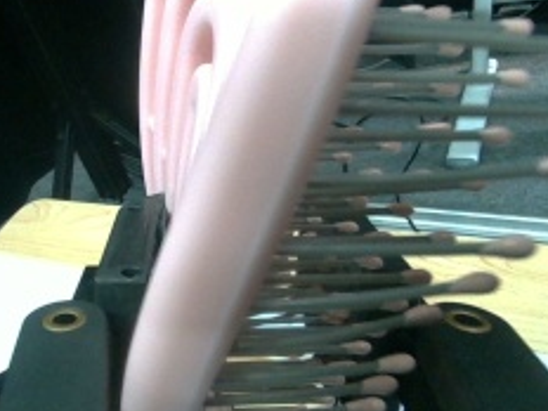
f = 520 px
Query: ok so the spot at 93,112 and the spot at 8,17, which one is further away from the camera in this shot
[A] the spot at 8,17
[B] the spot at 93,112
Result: B
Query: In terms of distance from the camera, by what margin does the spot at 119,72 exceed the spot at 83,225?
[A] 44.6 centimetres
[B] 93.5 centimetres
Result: B
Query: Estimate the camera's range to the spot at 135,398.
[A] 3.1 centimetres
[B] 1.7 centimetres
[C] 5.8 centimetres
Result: C
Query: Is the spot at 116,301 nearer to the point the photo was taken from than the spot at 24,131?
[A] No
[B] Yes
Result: B
